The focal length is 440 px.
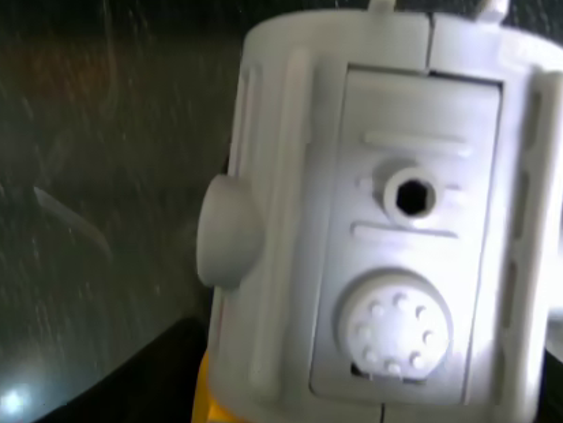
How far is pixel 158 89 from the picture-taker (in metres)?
0.116

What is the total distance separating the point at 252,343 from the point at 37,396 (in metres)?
0.090

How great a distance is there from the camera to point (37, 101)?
118 mm

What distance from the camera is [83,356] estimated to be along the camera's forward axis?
119mm

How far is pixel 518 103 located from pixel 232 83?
7.5 centimetres

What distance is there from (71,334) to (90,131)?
0.174ft

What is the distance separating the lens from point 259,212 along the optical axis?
0.201ft

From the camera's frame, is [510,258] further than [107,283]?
No

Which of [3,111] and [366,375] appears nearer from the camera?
[366,375]

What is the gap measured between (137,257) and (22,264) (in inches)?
1.15

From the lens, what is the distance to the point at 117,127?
117 millimetres

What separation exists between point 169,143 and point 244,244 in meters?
0.064

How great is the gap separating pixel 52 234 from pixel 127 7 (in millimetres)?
61

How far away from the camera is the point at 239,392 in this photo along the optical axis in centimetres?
6.1

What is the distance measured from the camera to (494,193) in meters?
0.057

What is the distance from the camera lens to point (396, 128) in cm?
5.7

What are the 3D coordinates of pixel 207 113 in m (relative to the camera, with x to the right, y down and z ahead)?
(-0.019, -0.025, 0.116)

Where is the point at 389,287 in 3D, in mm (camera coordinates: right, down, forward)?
(14, 10, 55)

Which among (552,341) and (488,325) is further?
(552,341)

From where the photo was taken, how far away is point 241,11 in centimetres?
11.4

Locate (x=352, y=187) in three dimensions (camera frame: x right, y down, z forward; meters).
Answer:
(0.010, -0.003, 0.058)
